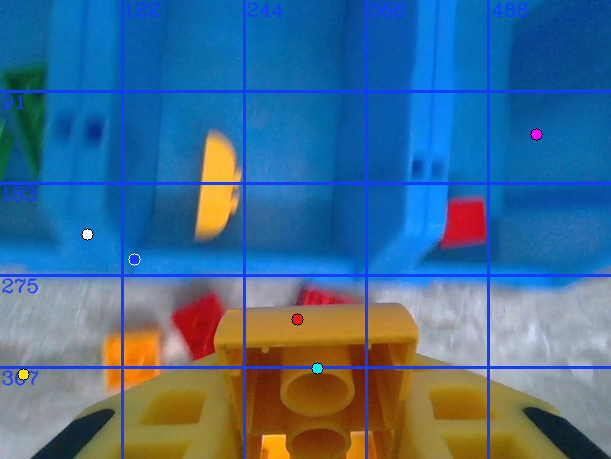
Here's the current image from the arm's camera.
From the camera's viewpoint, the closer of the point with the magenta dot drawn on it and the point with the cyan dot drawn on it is the point with the cyan dot drawn on it.
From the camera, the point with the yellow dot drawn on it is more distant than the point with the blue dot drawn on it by 4.0 cm.
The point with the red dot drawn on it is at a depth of 6.4 cm.
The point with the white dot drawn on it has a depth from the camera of 15.8 cm.
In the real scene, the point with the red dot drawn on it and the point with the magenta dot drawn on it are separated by 30.3 cm, point to point.
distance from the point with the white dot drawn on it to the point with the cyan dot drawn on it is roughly 13.6 cm
